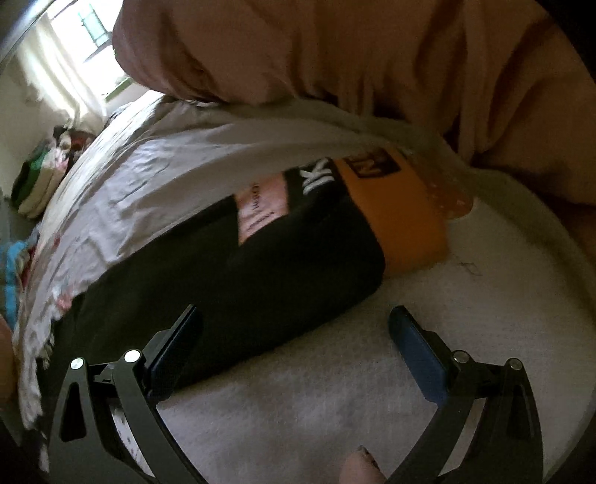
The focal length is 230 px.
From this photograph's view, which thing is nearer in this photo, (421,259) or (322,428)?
(322,428)

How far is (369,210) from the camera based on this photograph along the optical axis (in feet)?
0.40

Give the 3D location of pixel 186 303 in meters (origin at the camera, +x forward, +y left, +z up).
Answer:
(0.145, 0.077, -0.041)

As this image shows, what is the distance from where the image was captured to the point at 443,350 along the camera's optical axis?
0.07 m

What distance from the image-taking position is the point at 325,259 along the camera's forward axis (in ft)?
0.42

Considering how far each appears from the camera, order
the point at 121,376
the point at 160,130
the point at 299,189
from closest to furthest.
the point at 121,376 → the point at 299,189 → the point at 160,130

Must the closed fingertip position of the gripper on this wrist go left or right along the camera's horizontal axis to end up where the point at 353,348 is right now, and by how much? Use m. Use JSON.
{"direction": "right", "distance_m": 0.028}

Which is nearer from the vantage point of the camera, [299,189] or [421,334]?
[421,334]

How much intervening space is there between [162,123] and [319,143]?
1.086ft

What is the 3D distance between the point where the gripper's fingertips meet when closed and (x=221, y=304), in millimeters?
48

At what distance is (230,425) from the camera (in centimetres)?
9.7

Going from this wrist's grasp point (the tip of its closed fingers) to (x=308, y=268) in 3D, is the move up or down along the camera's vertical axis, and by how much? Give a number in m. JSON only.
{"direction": "up", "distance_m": 0.023}

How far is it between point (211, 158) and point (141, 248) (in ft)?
0.38

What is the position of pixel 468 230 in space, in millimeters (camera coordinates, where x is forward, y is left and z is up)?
(114, -108, 9)

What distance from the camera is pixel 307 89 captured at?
150mm

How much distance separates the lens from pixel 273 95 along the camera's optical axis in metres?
0.17

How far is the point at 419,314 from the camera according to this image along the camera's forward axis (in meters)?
0.10

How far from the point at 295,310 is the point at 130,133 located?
72.1 cm

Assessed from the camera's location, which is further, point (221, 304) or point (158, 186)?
point (158, 186)

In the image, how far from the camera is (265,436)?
9.0 cm

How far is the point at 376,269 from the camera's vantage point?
4.55 inches

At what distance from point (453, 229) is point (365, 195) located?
0.200 ft

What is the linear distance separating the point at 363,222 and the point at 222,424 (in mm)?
144

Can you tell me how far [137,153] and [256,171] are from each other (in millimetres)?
339

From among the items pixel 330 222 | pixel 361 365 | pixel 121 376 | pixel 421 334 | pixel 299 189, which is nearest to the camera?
pixel 121 376

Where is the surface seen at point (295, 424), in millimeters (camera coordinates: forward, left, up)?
(91, 0, -92)

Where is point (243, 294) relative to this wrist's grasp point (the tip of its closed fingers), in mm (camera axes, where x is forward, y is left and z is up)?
(6, 33, 6)
